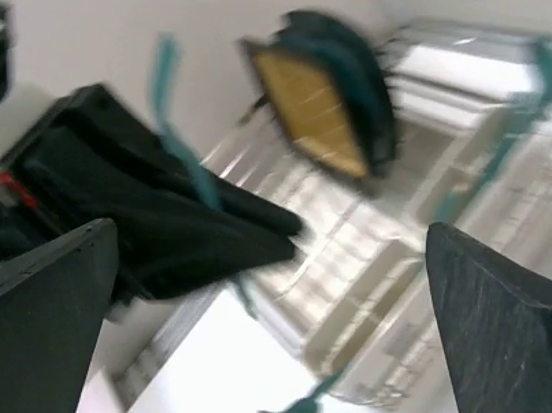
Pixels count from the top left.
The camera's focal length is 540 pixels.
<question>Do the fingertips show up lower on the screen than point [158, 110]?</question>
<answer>yes</answer>
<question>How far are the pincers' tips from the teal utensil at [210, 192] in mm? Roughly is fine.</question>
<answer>99</answer>
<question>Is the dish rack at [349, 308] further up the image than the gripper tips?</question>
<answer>no</answer>
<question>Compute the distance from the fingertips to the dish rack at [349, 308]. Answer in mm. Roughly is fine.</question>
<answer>301</answer>
